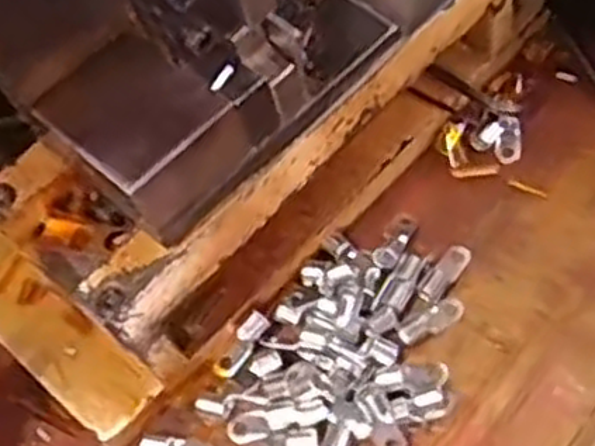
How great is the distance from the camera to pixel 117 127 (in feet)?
1.11

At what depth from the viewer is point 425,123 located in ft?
1.48

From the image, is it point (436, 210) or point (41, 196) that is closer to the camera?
point (41, 196)

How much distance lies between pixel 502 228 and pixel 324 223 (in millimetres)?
84

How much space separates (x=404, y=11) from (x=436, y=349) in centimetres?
14.8

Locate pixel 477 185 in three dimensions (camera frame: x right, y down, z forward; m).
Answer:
(0.088, -0.019, 0.444)

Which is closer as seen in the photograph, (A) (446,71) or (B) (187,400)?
(B) (187,400)

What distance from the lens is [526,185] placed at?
438 millimetres

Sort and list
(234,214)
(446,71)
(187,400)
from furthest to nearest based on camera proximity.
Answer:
(446,71) > (187,400) > (234,214)

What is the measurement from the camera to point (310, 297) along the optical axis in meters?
0.42

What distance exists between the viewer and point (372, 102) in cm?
39.8

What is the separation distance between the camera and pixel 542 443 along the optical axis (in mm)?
378

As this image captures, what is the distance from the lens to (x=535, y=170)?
0.44 metres

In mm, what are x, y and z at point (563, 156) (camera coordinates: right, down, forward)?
(130, -33, 439)

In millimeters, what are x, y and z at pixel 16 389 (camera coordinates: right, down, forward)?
(-125, 75, 440)

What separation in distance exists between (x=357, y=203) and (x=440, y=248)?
0.04 meters

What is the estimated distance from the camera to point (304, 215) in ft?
1.44

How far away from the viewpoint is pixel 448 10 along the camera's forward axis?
1.300 ft

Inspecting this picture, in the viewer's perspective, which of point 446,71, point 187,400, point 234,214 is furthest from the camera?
point 446,71

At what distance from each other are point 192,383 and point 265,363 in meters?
0.03

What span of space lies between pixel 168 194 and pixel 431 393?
0.14 m

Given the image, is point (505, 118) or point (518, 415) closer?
point (518, 415)

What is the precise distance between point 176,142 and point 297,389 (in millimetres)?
126
